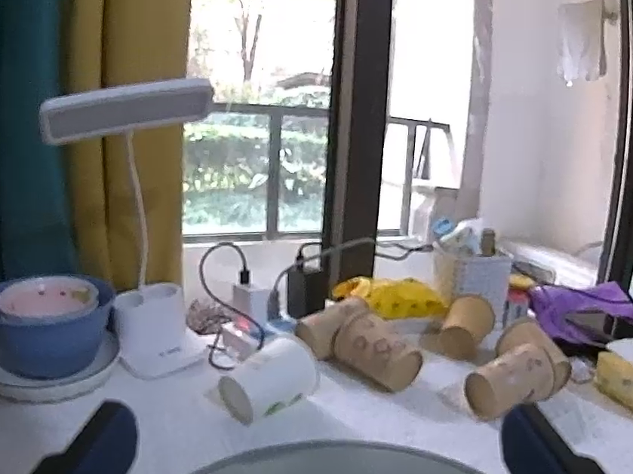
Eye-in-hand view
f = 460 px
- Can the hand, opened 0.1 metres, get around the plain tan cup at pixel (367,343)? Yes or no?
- yes
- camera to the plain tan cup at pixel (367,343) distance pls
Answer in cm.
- It's 51.5 centimetres away.
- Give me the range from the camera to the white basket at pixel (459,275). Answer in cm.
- The depth is 63.1 centimetres.
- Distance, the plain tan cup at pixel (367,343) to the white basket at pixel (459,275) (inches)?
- Looks like 7.9 inches.
